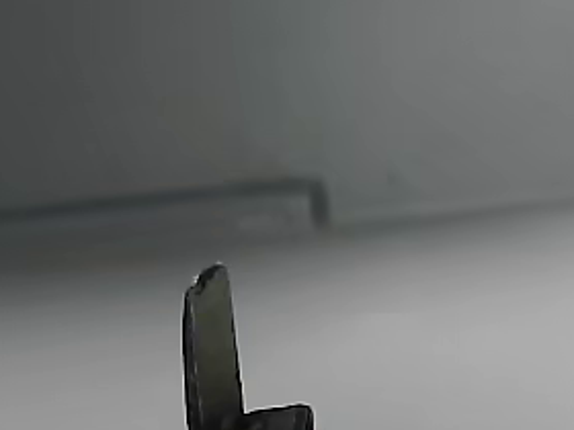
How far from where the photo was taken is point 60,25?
23.9 cm

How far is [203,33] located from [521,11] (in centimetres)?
5.3

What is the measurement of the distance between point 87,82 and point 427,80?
0.058 m

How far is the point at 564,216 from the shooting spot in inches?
10.97

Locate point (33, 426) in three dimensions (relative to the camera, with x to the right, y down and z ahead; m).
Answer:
(-0.055, 0.046, 0.296)

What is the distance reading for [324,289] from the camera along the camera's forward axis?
0.938 feet

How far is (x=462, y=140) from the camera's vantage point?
228mm

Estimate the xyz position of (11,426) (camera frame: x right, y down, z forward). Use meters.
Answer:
(-0.061, 0.046, 0.297)

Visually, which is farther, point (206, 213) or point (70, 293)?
point (70, 293)

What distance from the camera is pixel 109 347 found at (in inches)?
11.53

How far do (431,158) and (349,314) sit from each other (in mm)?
65

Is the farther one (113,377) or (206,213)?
(113,377)

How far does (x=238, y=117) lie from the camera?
0.234 m

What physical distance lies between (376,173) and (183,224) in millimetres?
32

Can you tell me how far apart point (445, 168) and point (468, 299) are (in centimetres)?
6.0

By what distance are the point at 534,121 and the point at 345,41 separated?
3.3 centimetres

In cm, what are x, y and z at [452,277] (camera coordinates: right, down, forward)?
(3.3, 1.2, 28.2)

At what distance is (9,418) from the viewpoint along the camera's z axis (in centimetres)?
29.7

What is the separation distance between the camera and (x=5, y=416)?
0.297 meters

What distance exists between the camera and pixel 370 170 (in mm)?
230
